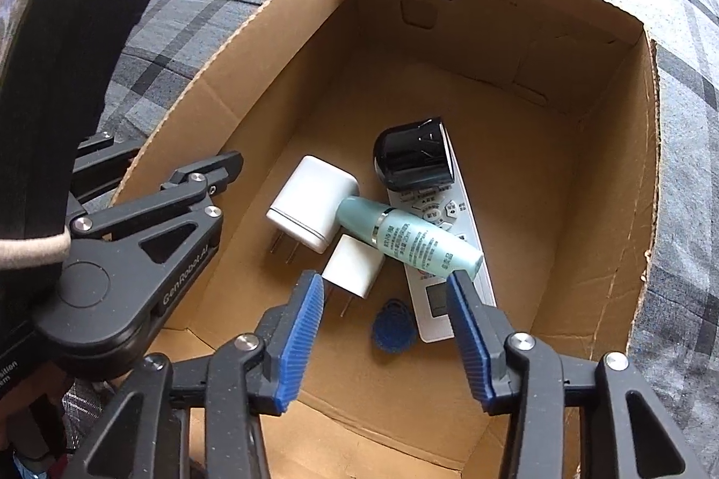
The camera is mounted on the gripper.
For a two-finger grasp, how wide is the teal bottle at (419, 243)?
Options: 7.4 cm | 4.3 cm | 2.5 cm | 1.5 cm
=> 2.5 cm
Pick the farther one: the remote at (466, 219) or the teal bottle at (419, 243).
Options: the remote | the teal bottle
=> the remote
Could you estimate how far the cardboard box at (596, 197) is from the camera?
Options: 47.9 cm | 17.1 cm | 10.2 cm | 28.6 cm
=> 17.1 cm
